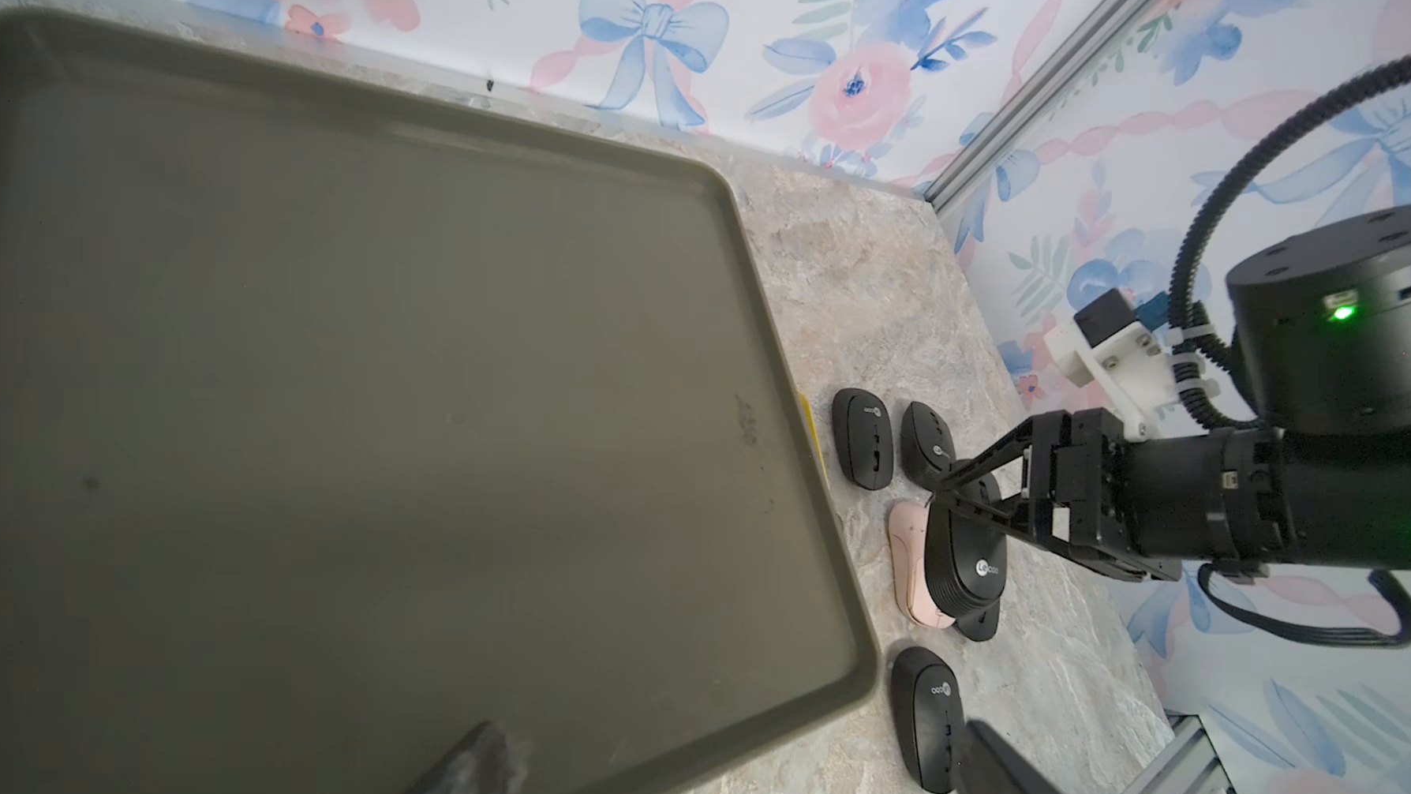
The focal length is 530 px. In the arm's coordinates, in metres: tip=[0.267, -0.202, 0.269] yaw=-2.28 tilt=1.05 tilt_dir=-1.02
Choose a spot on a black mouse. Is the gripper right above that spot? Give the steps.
Black mouse: at (927, 697)
Spot straight below the gripper: (643, 744)
Offset right in the picture ~ 0.294 m
Offset up in the picture ~ 0.032 m
Picture right, in the arm's axes = (cos(yaw), sin(yaw)) = (cos(-2.28), sin(-2.28)) = (-0.651, -0.759)
Picture up, in the arm's axes = (-sin(yaw), cos(yaw)) = (0.759, -0.651)
Move = offset right * picture right + offset up * picture up = 0.294 * (-0.651, -0.759) + 0.032 * (0.759, -0.651) = (-0.167, -0.244) m
New position = tip + move = (0.267, -0.202) + (-0.167, -0.244) = (0.100, -0.446) m
Distance to move = sqrt((-0.167)**2 + (-0.244)**2) = 0.296 m
Lined up (within 0.02 m)? 0.296 >= 0.02, so no
